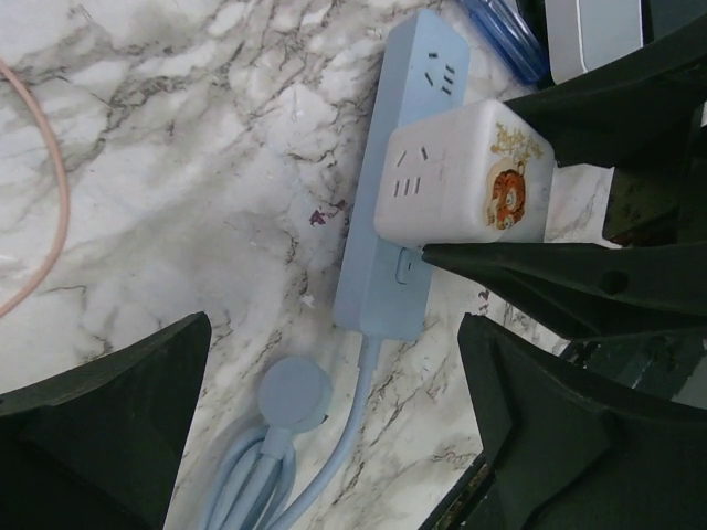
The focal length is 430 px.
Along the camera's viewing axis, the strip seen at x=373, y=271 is 20.8 cm out.
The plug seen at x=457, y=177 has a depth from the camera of 16.7 cm.
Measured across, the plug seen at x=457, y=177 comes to 7.6 cm.
